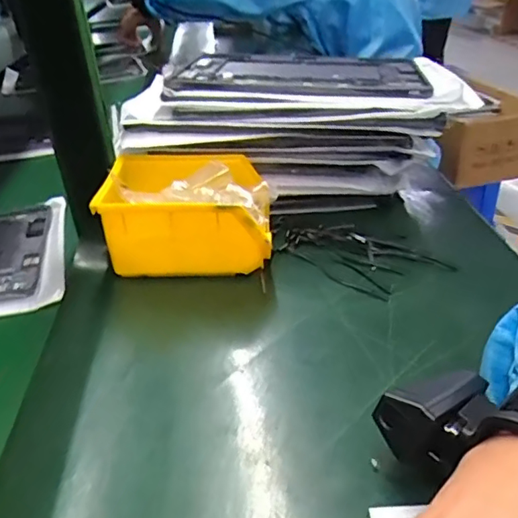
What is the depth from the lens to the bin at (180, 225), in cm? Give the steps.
Opposite edges: (102, 228), (269, 228)
Physical size across the line of sight ≈ 14.7 cm
Size in pixels = 269 − 102 = 167 px
Focal length ≈ 540 px
Depth = focal length × physical size / size in pixels = 540 × 14.7 / 167 = 47.5 cm
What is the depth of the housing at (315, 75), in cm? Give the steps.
Opposite edges: (164, 77), (430, 84)
Physical size across the line of sight ≈ 29.2 cm
Size in pixels = √((430 − 164)² + (84 − 77)²) = 266 px
Depth = focal length × physical size / size in pixels = 540 × 29.2 / 266 = 59.3 cm
